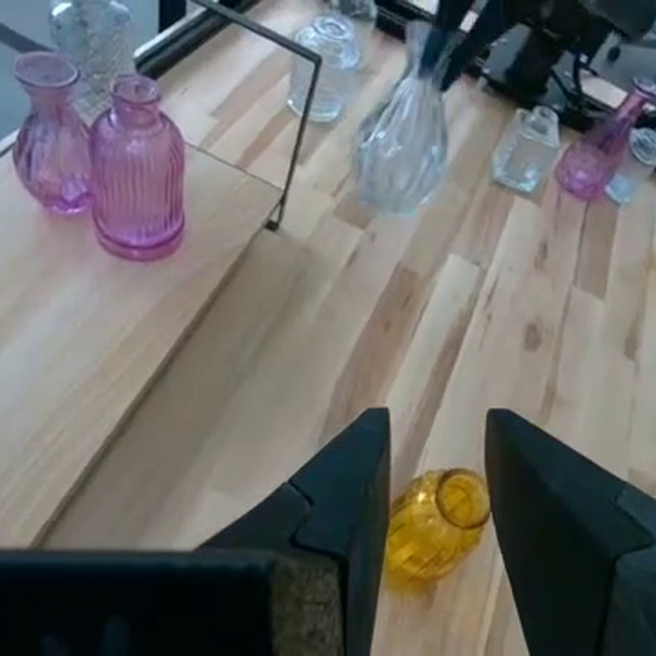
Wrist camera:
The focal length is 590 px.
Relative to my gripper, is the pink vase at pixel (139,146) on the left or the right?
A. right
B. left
B
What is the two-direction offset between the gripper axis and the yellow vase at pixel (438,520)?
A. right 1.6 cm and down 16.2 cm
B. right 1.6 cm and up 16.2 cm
A
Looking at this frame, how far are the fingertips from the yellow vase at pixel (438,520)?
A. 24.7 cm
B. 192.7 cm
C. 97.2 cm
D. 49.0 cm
A
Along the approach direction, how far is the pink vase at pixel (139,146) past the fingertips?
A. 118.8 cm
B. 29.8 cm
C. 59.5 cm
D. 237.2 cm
B
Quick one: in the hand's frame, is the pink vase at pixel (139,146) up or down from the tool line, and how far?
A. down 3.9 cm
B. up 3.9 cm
B
